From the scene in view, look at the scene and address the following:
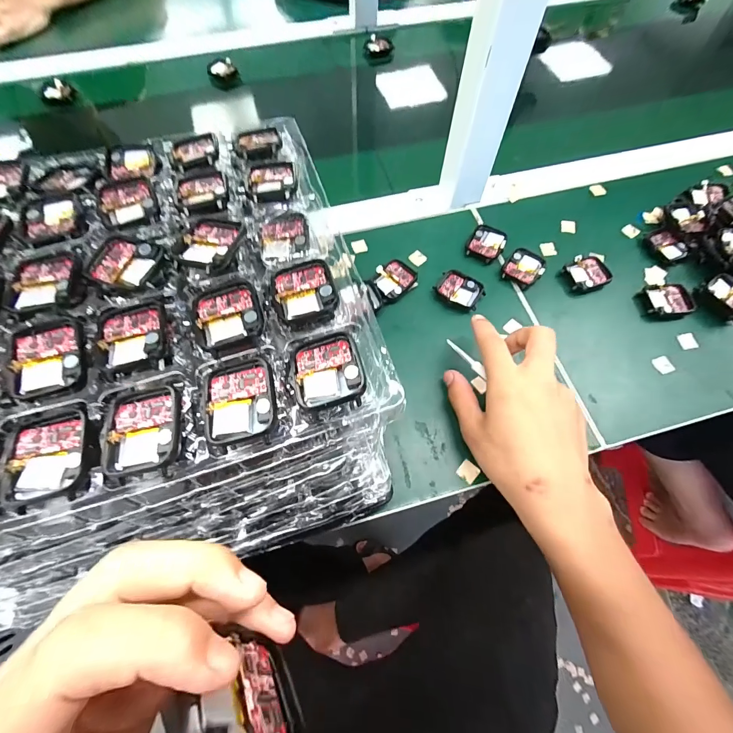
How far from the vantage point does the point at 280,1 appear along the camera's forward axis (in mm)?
735

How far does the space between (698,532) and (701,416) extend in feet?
1.90

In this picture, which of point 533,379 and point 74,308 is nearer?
point 74,308

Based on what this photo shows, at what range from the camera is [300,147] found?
11.99 inches

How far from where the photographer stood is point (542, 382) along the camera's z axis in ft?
0.87

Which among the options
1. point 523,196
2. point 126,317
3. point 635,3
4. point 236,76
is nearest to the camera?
point 126,317

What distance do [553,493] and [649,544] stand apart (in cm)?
88.2

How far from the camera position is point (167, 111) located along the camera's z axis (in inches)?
23.53

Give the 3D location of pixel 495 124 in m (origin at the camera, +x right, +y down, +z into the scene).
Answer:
(0.123, -0.230, 0.344)

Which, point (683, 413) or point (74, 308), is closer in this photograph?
point (74, 308)

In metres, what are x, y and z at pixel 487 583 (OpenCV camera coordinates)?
(0.186, 0.334, 0.556)

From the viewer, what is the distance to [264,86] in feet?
1.94

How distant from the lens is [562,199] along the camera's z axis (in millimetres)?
437

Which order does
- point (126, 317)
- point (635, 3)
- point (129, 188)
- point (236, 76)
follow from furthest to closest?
point (635, 3)
point (236, 76)
point (129, 188)
point (126, 317)

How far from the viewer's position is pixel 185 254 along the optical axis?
22.7 cm

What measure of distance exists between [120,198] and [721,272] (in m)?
0.55

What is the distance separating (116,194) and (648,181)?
1.878ft

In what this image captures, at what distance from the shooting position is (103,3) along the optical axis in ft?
2.29

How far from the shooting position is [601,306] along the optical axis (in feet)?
1.21

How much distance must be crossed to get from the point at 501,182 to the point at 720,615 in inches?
46.33

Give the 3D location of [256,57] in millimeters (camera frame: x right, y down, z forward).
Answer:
(-174, -490, 573)

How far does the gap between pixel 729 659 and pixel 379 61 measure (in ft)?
4.87

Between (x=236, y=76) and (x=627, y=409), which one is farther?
(x=236, y=76)
